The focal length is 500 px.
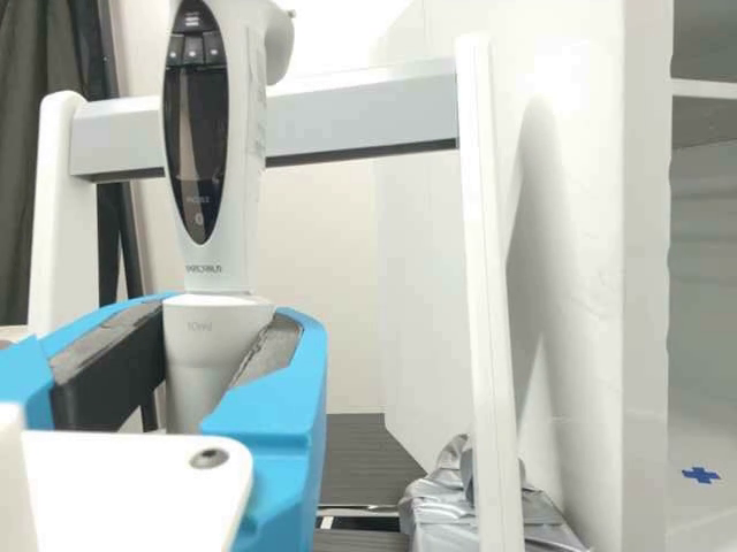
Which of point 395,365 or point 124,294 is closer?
point 395,365

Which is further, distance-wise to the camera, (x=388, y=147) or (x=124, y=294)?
(x=124, y=294)

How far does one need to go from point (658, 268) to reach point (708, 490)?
0.729 ft

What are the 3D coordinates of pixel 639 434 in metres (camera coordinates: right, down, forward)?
(0.141, 0.084, 0.269)

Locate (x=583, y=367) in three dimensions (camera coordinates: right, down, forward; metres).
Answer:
(0.118, 0.052, 0.284)

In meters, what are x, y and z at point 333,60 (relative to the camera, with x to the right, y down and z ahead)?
(-0.082, -0.450, 1.050)

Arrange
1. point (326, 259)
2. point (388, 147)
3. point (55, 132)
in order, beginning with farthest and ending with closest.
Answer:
point (326, 259) → point (55, 132) → point (388, 147)

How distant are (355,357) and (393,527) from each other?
611 millimetres

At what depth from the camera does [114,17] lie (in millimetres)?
1116

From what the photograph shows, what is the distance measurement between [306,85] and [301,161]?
44 mm

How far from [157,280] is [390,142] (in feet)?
3.408

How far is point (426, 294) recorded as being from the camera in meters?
0.461

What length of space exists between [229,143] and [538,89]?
0.790 feet

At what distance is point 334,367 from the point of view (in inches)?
44.05

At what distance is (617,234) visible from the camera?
25.5cm

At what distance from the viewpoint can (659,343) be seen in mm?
267

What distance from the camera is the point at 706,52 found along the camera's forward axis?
1.612 feet

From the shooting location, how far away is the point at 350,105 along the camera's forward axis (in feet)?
0.967

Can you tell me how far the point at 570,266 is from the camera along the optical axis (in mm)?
287

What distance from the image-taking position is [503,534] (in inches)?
9.61

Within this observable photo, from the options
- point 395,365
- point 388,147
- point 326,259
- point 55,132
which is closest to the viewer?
point 388,147

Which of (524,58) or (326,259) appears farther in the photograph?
(326,259)

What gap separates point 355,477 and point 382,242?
27.3 cm
